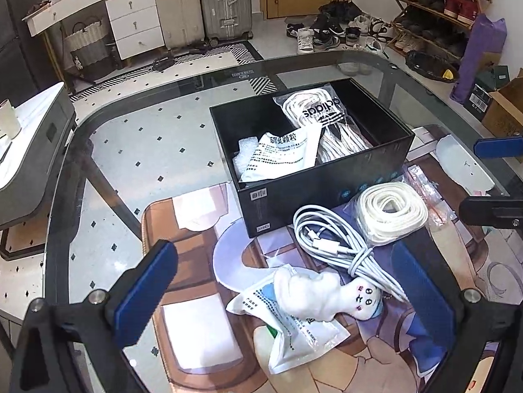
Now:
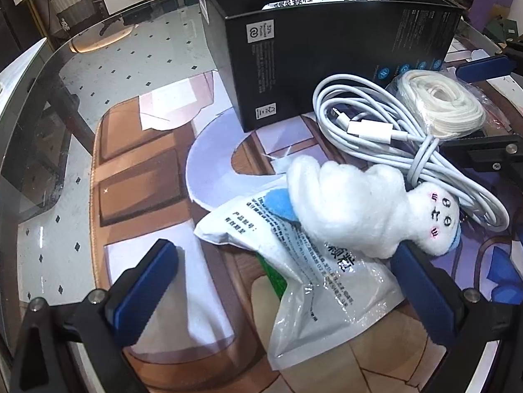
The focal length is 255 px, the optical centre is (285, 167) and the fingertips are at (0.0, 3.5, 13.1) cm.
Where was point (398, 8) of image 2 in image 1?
[353, 156]
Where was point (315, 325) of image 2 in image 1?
[293, 352]
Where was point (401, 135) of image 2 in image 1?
[343, 250]
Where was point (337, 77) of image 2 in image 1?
[309, 207]
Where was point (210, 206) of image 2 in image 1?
[229, 286]
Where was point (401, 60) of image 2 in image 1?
[360, 182]
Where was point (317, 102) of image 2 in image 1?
[295, 223]
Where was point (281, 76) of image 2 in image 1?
[272, 208]
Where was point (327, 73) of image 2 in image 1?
[303, 202]
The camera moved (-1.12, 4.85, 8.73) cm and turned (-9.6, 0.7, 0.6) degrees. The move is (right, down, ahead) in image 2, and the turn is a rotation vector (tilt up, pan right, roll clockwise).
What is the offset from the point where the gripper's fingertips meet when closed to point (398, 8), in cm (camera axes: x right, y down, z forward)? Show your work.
Match in image 1: (353, 156)
Lens distortion: too large to triangulate
Estimated depth ≈ 11.4 cm
Right of the camera ≈ 6.5 cm
Down from the camera ≈ -9.0 cm
From the fingertips = (right, down, depth) - fingertips = (6.5, -9.0, 11.4) - (0.0, 3.5, 13.1) = (6.5, -12.5, -1.7) cm
Would closing now pinch that exact spot? no
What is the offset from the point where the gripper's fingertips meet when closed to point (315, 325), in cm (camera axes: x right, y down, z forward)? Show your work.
Match in image 1: (293, 352)
Lens distortion: too large to triangulate
Estimated depth ≈ 8.6 cm
Right of the camera ≈ 1.2 cm
Down from the camera ≈ 6.2 cm
From the fingertips = (right, down, depth) - fingertips = (1.2, 6.2, 8.6) - (0.0, 3.5, 13.1) = (1.2, 2.7, -4.5) cm
Would closing now pinch that exact spot? no
